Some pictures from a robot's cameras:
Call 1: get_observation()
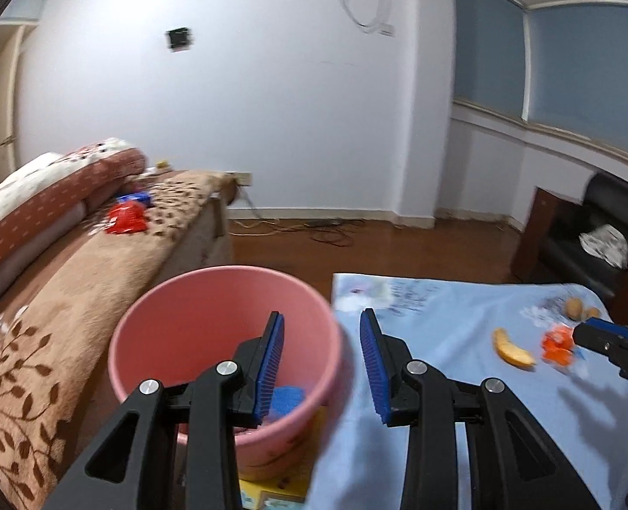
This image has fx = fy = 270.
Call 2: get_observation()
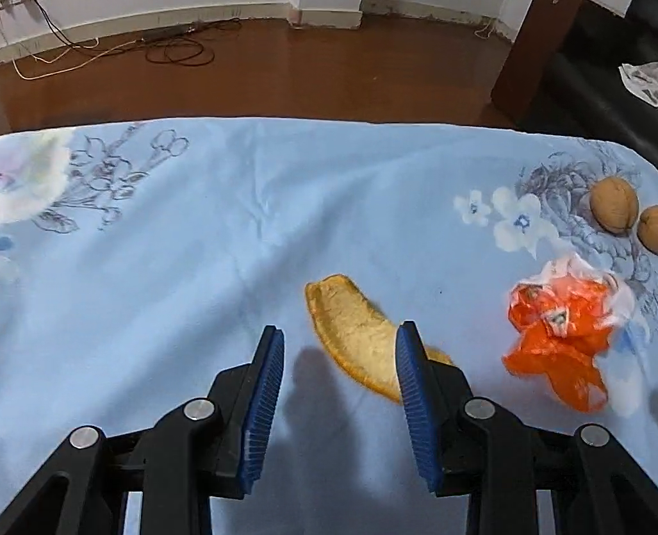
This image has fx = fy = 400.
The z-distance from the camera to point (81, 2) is 1.0 m.
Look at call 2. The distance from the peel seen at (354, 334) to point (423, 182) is 0.1 m.
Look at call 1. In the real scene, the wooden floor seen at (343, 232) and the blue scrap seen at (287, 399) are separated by 1.4 m, point to point.
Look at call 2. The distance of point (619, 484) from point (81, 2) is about 1.7 m.
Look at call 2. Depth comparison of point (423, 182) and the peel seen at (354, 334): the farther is point (423, 182).
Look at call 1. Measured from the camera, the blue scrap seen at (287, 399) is 0.3 m away.
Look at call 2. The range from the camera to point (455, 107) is 1.2 m.
